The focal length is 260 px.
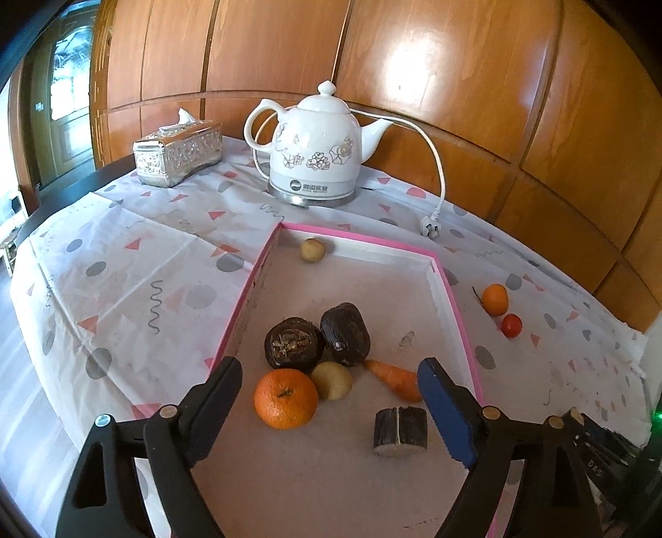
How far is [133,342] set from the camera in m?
0.164

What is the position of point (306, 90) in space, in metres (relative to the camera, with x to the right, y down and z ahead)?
(-0.045, -0.409, 0.411)

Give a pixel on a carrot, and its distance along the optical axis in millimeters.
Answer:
[393,380], 172 millimeters

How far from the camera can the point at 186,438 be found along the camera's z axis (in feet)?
0.185

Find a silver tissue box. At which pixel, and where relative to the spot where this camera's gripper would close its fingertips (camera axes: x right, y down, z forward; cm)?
(178, 153), offset (-27.1, -27.8, 22.3)

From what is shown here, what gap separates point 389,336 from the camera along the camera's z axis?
0.710 feet

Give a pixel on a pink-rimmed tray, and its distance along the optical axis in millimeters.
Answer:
[356, 237], 277 millimeters

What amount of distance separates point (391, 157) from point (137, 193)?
0.494 metres

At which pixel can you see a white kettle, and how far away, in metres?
[315,145], 0.311 metres

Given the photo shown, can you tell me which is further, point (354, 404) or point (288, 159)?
point (288, 159)

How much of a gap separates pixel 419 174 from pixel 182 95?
0.689m

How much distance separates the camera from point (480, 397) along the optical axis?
0.151m

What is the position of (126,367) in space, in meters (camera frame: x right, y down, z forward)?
(-0.159, 0.063, 0.146)

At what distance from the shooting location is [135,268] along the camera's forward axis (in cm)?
22.4

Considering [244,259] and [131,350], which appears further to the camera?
[244,259]

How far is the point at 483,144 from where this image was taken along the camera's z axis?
0.350 metres

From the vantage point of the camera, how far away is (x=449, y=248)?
345 mm

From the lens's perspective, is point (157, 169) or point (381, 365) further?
point (157, 169)

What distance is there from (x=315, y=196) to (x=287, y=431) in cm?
32.0

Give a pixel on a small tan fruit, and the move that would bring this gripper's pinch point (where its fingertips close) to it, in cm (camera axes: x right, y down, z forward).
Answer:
(311, 249), offset (-1.7, -7.4, 12.7)

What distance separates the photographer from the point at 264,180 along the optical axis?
42.3 centimetres

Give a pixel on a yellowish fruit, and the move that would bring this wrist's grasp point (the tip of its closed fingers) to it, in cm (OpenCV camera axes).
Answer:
(331,380), offset (0.2, 2.4, 2.5)

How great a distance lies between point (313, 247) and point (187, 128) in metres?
0.379
